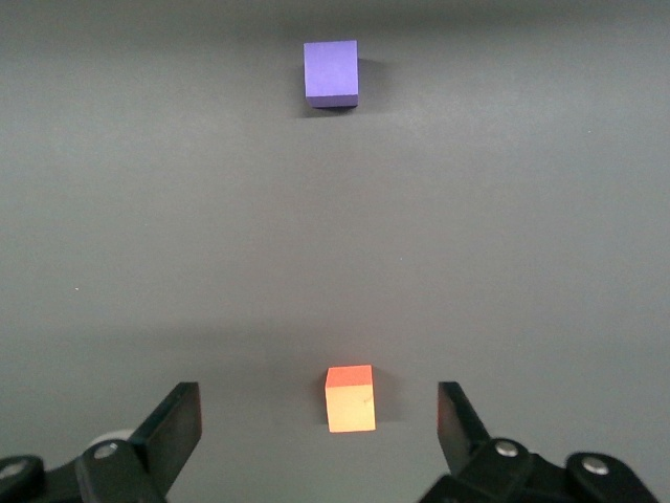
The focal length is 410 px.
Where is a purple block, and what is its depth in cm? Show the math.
Pixel: (331, 62)
Opposite edges: (304, 75), (357, 73)
Size in the image = √((357 − 304)² + (75 − 73)²) = 53 px
Real size ≈ 6.0 cm
Depth = focal length × real size / size in the image = 410 × 6.0 / 53 = 46.4 cm
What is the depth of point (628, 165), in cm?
51.2
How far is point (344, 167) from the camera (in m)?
0.534
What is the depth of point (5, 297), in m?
0.587
